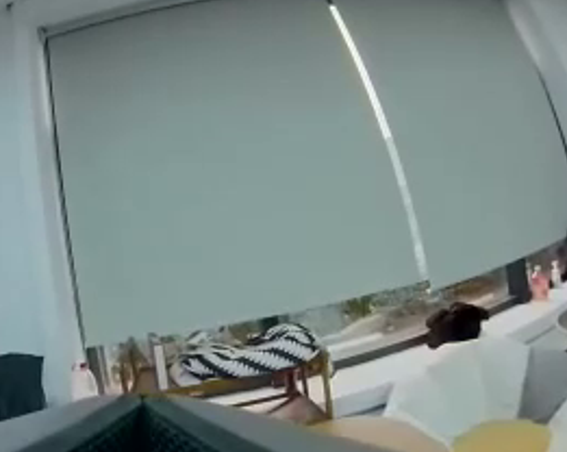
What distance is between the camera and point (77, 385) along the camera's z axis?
43.56 inches

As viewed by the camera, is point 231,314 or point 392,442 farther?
point 231,314

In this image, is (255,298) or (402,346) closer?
(255,298)

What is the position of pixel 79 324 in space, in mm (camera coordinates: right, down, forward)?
(-917, 481, 1283)

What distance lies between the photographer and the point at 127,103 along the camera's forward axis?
148.1 cm

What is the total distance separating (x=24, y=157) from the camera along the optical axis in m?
1.14

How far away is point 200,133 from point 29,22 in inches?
46.82

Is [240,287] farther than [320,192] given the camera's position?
No

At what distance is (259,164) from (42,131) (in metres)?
1.09

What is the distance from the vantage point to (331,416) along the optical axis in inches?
42.94

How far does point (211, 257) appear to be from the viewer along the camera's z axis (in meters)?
1.50

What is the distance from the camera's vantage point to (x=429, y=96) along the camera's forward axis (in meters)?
1.98

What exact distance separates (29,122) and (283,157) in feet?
4.11

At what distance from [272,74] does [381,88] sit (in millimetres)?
627

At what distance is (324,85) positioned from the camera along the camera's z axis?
1792 millimetres

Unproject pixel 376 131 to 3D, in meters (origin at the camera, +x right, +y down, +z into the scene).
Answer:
(0.513, -0.493, 1.836)

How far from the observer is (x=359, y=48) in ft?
6.23

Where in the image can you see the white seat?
[505,440]
